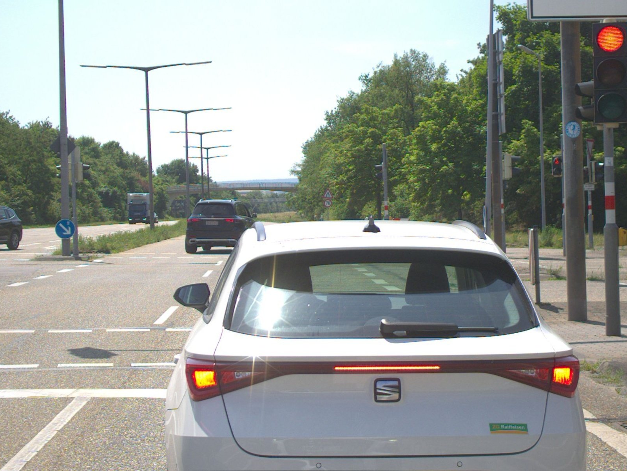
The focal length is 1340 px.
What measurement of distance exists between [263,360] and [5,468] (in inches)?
139

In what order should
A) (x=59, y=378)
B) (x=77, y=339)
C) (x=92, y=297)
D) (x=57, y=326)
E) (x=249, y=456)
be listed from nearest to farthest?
(x=249, y=456), (x=59, y=378), (x=77, y=339), (x=57, y=326), (x=92, y=297)

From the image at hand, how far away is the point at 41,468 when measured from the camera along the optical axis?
787cm

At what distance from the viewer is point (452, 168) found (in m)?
63.4

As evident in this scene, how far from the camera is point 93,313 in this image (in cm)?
1912

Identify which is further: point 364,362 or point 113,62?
point 113,62

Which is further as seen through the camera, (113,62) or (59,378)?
(113,62)

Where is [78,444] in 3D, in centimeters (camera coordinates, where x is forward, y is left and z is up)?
(859, 151, -133)

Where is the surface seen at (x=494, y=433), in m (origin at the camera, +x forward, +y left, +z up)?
(4.78, -0.64, -0.70)

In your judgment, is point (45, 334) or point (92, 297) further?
point (92, 297)

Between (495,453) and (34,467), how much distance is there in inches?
156

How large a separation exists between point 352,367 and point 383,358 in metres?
0.12

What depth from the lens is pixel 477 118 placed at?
64584 mm

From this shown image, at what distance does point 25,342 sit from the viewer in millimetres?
15257

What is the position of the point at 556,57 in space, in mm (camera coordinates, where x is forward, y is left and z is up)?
(60879, -11005, 8001)

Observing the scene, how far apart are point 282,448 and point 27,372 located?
7.91m

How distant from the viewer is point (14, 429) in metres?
9.11

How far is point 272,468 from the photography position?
15.5 feet

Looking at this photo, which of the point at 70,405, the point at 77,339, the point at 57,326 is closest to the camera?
the point at 70,405

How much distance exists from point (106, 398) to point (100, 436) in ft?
5.65

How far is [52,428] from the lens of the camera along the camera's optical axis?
9.20 m

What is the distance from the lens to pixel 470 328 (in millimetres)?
4985

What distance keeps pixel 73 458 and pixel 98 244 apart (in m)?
37.5
